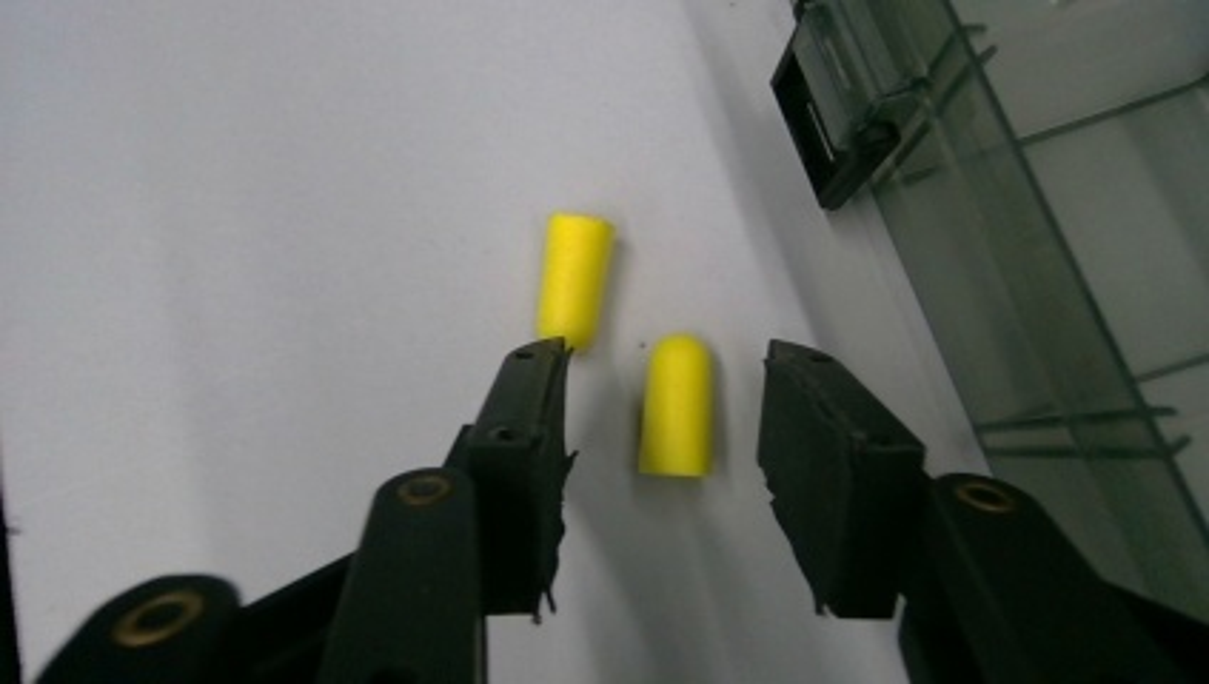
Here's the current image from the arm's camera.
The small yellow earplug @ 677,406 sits 10 cm from the camera.
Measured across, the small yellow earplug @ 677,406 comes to 1 cm.
